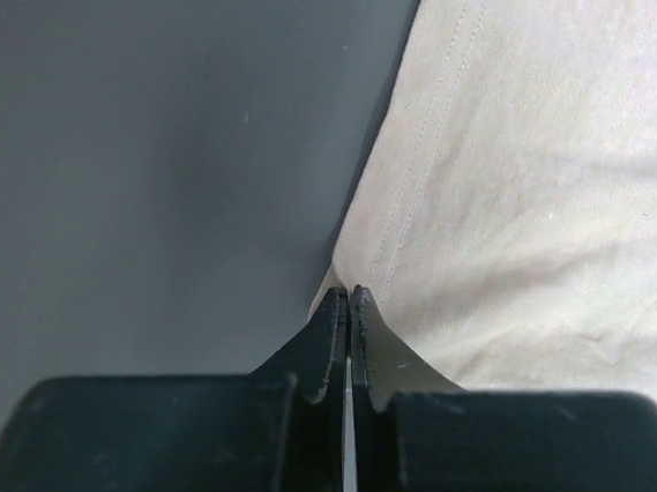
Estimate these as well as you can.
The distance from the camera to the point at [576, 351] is 182 millimetres.
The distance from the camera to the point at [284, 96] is 145 millimetres.
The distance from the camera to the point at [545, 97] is 160 millimetres.
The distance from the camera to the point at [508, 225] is 165 millimetres.
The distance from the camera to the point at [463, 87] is 154 millimetres.
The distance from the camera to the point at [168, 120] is 140 millimetres.
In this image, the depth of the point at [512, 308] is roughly 171 millimetres.
